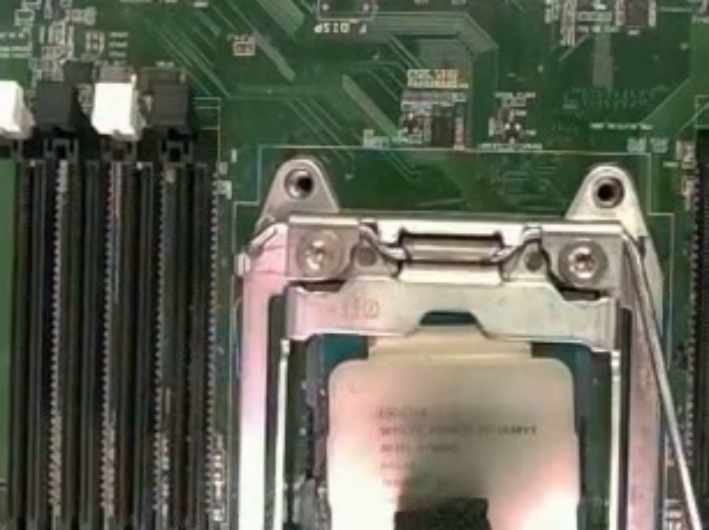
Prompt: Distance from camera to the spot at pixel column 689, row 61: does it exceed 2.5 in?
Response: Yes

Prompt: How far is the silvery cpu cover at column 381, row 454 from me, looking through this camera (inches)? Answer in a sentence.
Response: The camera sees the silvery cpu cover at column 381, row 454 at a depth of 6.5 in.

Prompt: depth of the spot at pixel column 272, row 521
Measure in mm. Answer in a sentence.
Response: In camera coordinates, the spot at pixel column 272, row 521 has a depth of 174 mm.

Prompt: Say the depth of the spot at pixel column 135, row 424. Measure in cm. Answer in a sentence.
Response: The spot at pixel column 135, row 424 appears at a camera distance of 17.5 cm.

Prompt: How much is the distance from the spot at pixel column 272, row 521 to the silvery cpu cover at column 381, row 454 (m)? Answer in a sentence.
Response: Between the spot at pixel column 272, row 521 and the silvery cpu cover at column 381, row 454, the distance is 0.026 m.

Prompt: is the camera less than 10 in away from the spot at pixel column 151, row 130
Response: Yes

